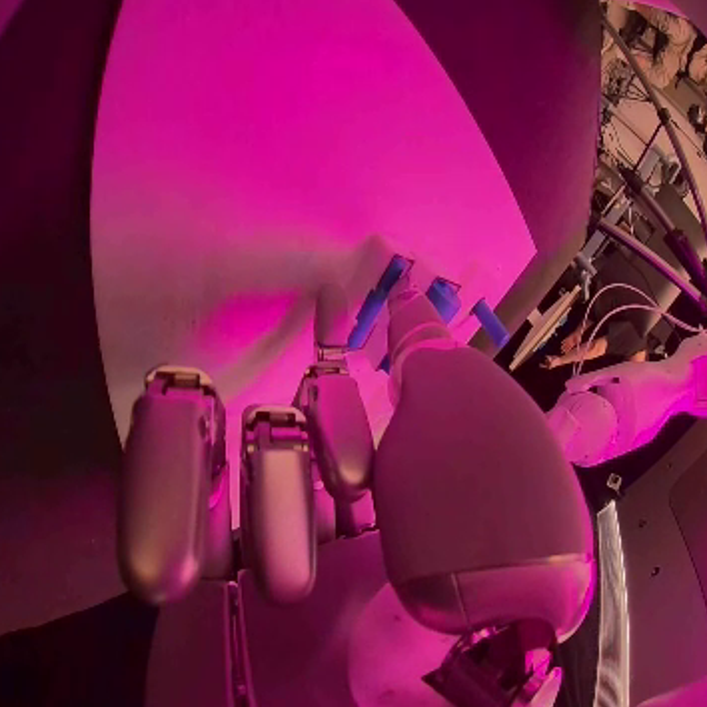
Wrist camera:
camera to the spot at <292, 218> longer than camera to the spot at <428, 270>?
No
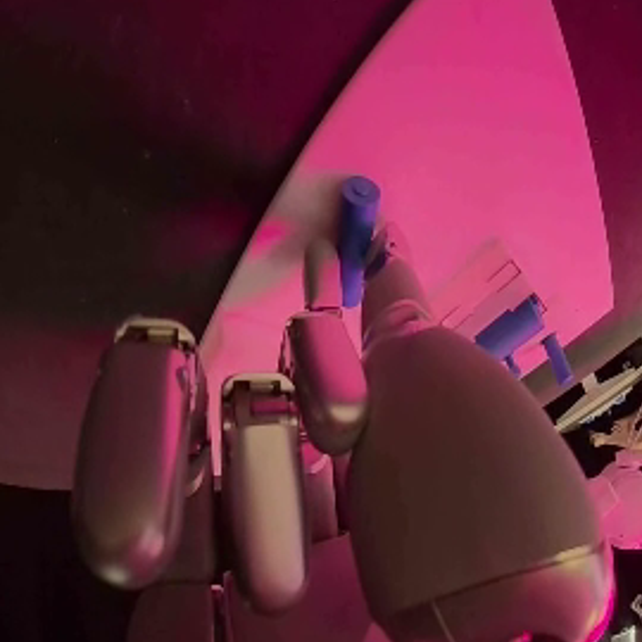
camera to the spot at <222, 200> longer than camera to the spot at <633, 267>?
No
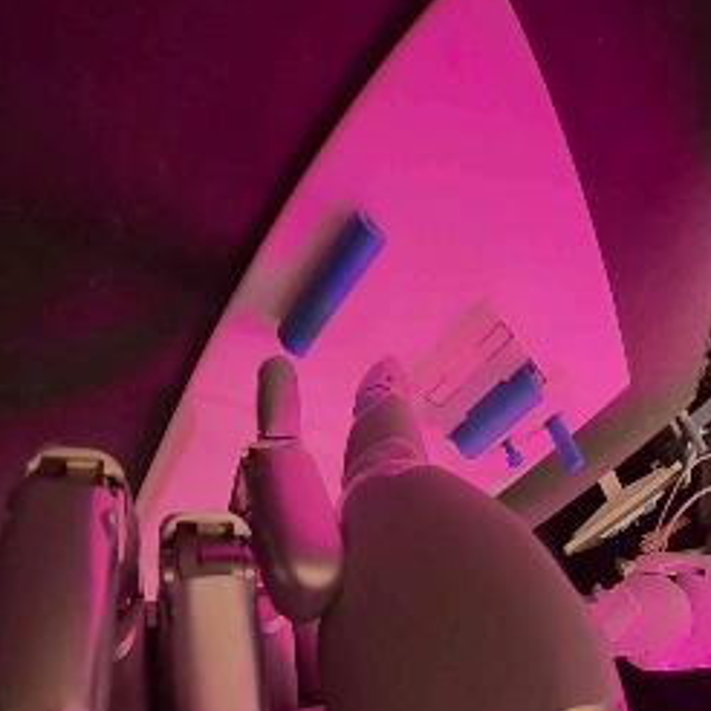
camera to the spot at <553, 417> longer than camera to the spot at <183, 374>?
Yes
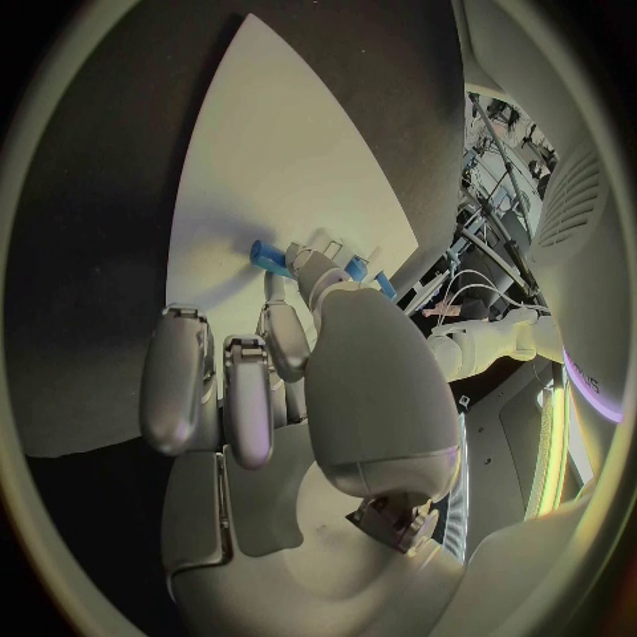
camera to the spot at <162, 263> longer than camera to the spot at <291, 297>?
No
